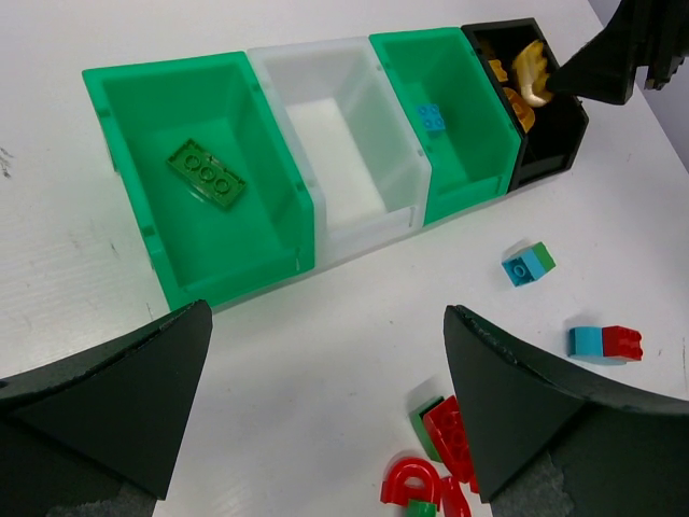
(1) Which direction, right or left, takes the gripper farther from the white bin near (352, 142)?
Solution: Left
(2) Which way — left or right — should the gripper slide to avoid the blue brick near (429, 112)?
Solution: Left
